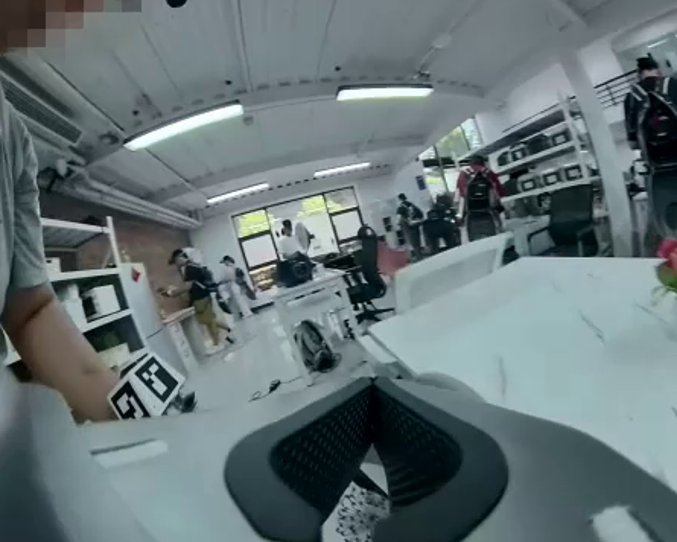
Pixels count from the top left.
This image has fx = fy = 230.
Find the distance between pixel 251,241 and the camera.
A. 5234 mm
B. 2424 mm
A
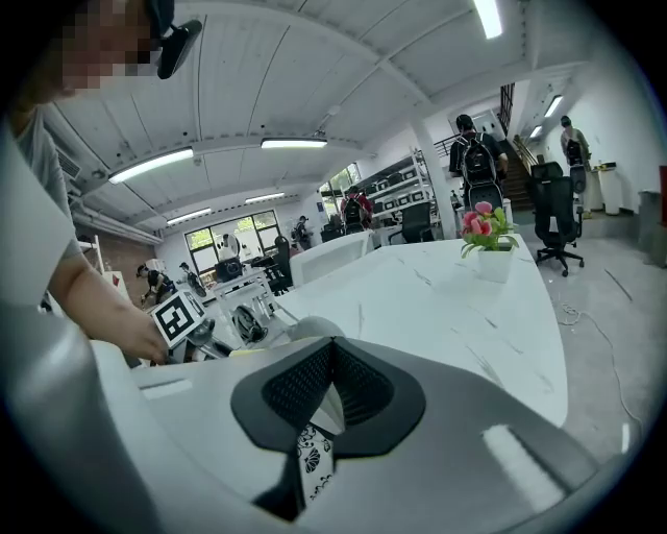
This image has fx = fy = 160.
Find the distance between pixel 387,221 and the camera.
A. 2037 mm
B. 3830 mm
B
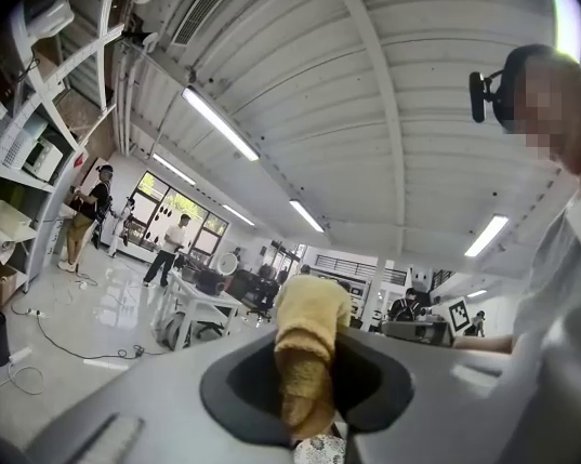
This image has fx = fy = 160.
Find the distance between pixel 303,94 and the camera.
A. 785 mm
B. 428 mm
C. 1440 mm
C
